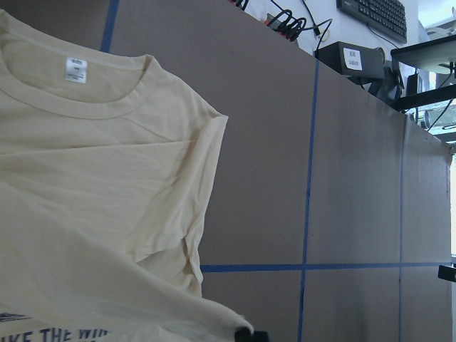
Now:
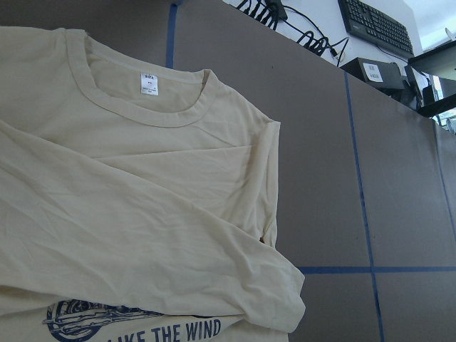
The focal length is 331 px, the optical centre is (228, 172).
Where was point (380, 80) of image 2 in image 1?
[359, 67]
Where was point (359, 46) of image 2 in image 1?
[348, 25]
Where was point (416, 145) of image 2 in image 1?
[380, 142]
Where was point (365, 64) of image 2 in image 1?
[345, 49]
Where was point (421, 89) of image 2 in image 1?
[406, 77]
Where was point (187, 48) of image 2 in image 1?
[127, 28]
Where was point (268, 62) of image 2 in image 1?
[227, 47]
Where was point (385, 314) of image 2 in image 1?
[308, 308]
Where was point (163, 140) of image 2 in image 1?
[85, 133]
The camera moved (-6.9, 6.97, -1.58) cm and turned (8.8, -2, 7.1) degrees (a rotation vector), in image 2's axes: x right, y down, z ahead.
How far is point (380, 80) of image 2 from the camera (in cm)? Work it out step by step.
Match in image 1: (359, 67)
Lens distortion: small
Without the rotation = (359, 67) rotated by (-8.8, 2, -7.1) degrees = (356, 104)
Disparity in x = 356 - 380 = -24 px
Pixels from centre = 356 - 228 = 128 px
Depth = (focal length * move right - pixels from centre * move ahead) / disparity = (331 * (-6.9) - 128 * (-1.58)) / (-24) = (-2283.9 - (-202.24)) / (-24) = -2081.66 / (-24) = 86.7 cm
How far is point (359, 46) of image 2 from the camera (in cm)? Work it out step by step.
Match in image 1: (348, 25)
Lens distortion: small
Without the rotation = (348, 25) rotated by (-8.8, 2, -7.1) degrees = (339, 67)
Disparity in y = 67 - 46 = 21 px
Pixels from centre = 67 - 172 = -105 px
Depth = (focal length * move down - pixels from centre * move ahead) / disparity = (331 * 6.97 - (-105) * (-1.58)) / 21 = (2307.07 - 165.9) / 21 = 2141.17 / 21 = 102.0 cm
